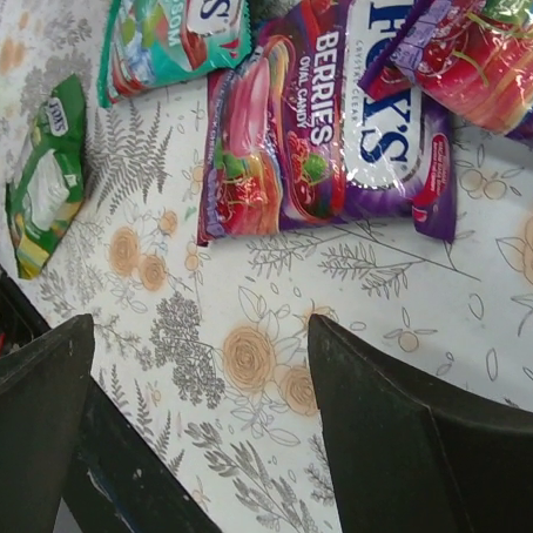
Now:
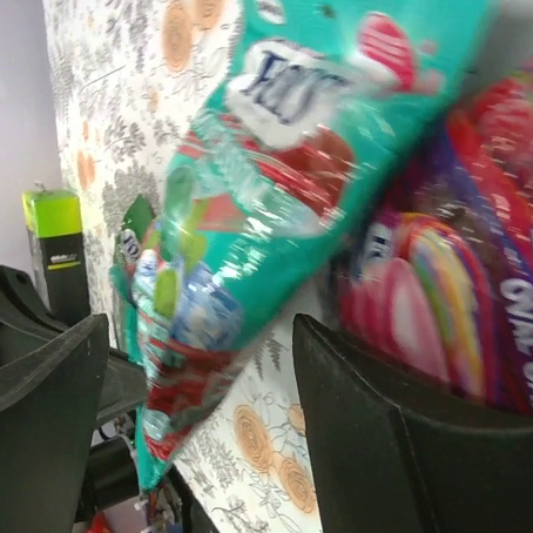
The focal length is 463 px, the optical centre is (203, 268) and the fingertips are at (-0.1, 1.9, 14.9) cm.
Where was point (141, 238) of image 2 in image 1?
[66, 107]
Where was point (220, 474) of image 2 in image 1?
[83, 295]
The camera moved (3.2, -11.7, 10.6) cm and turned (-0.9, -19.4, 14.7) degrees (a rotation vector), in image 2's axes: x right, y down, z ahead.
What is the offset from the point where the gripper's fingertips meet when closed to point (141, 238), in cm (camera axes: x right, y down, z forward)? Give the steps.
Match in image 1: (66, 107)
Lens distortion: small
Without the rotation = (66, 107) rotated by (0.9, 19.4, -14.7) degrees = (190, 126)
Shift in y = 126 - 238 = -112 px
Pixels from centre = 126 - 268 = -142 px
Depth = (focal length * move down - pixels from centre * move ahead) / shift = (463 * (-11.7) - (-142) * 10.6) / (-112) = (-5417.1 - (-1505.2)) / (-112) = -3911.9 / (-112) = 34.9 cm
Right of the camera = (x - centre x) * depth / focal length = (141 - 203) * 34.9 / 463 = -4.7 cm
Down from the camera = (y - centre y) * depth / focal length = (238 - 268) * 34.9 / 463 = -2.3 cm
Offset = (right, down, depth) - fingertips = (-4.7, -2.3, 34.9) - (-0.1, 1.9, 14.9) = (-4.6, -4.2, 20.0) cm
Would the fingertips close on that exact spot? no
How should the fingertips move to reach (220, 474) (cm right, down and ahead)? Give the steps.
Match in image 1: (83, 295)
Lens distortion: small
Without the rotation = (83, 295) rotated by (0.9, 19.4, -14.7) degrees = (250, 296)
Shift in y = 296 - 474 = -178 px
Pixels from centre = 296 - 268 = 28 px
Depth = (focal length * move down - pixels from centre * move ahead) / shift = (463 * (-11.7) - 28 * 10.6) / (-178) = (-5417.1 - 296.8) / (-178) = -5713.9 / (-178) = 32.1 cm
Right of the camera = (x - centre x) * depth / focal length = (220 - 203) * 32.1 / 463 = 1.2 cm
Down from the camera = (y - centre y) * depth / focal length = (474 - 268) * 32.1 / 463 = 14.3 cm
Offset = (right, down, depth) - fingertips = (1.2, 14.3, 32.1) - (-0.1, 1.9, 14.9) = (1.3, 12.4, 17.2) cm
Would the fingertips close on that exact spot? no
